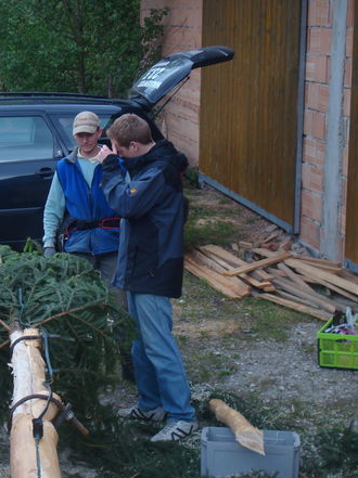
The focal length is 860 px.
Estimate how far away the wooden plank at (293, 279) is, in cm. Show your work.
Edge pixels: (278, 264), (314, 292)
Real size ≈ 44.8 cm
Size in the image = √((314 - 278)² + (292 - 264)²) = 46 px
Distance from the camera = focal length × real size / size in the image = 860 × 44.8 / 46 = 837.6 cm
